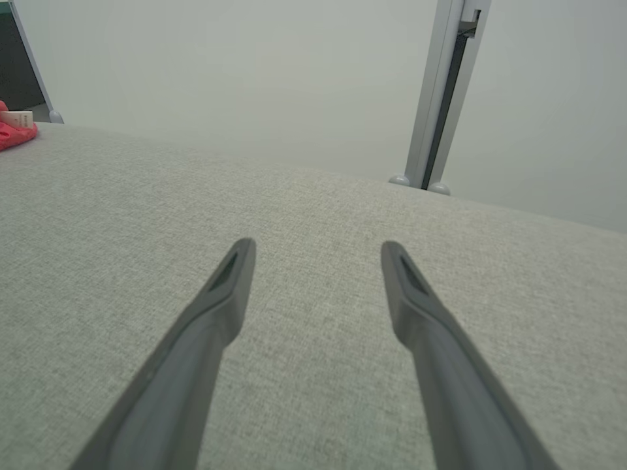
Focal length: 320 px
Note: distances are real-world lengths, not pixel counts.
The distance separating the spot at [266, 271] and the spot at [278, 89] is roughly 49.4 centimeters.
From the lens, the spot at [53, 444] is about 10.9 centimeters away.
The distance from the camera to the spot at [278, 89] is 58.1 centimeters.
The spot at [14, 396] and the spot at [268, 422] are 10.0 centimeters apart.
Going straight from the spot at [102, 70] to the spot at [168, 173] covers 65.7 centimeters.
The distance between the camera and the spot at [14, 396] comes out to 12.1 centimeters.
